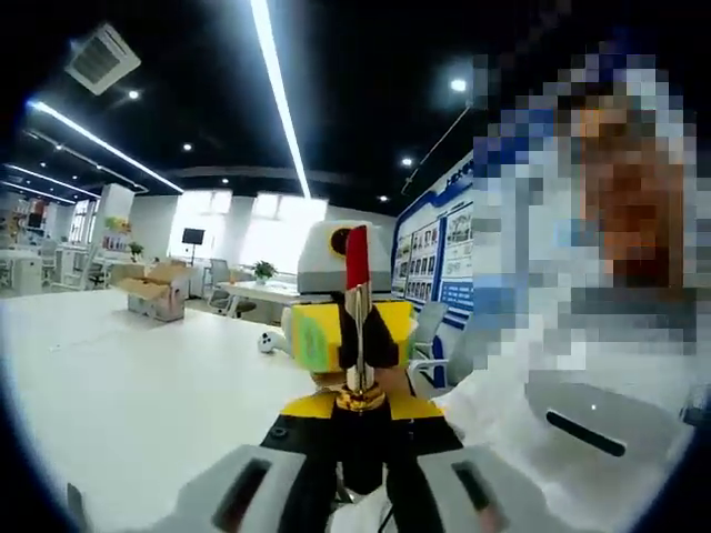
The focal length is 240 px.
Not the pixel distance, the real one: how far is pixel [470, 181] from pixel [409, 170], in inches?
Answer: ~61.5 inches
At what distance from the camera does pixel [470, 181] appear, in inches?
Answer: It's roughly 88.2 inches from the lens.
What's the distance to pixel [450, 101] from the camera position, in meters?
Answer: Maybe 1.870 meters.
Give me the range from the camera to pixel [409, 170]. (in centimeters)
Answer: 355.5 centimeters from the camera.
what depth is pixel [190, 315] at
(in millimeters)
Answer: It's roughly 735 millimeters from the lens.
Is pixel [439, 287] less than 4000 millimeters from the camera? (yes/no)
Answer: Yes.
